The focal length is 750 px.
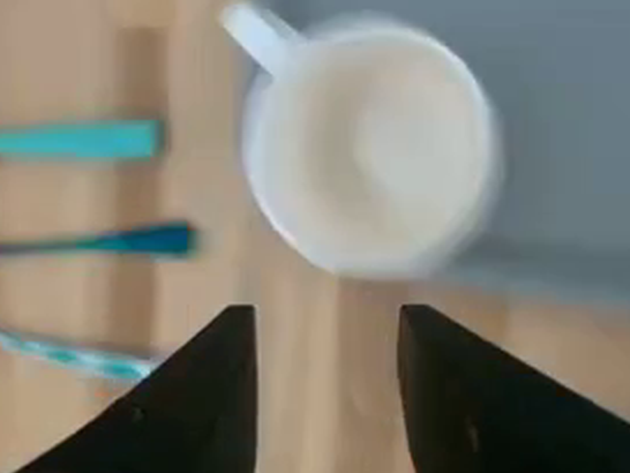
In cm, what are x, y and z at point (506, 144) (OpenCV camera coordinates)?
(8.4, -4.1, 33.7)

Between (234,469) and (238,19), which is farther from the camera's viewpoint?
(238,19)

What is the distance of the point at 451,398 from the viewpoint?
84mm

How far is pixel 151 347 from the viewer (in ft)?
1.312

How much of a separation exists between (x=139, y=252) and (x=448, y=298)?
6.32 inches

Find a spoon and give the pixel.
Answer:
[3, 141]

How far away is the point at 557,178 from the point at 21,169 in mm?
277

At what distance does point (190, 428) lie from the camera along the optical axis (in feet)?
0.225

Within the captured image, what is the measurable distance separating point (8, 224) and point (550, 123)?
290mm

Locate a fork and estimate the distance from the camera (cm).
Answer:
(35, 245), 40.8 cm

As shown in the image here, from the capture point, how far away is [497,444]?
0.243 ft

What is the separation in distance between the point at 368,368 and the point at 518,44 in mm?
166

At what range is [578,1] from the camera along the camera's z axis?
1.054ft

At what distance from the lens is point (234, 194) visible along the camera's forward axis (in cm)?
37.5

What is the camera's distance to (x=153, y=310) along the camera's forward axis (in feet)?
1.299

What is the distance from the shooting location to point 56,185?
0.400 metres

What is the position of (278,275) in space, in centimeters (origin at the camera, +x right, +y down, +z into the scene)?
(-1.9, 1.9, 37.5)

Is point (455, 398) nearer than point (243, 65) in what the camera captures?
Yes

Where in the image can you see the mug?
[370, 151]

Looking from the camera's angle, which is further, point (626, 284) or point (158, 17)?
point (158, 17)
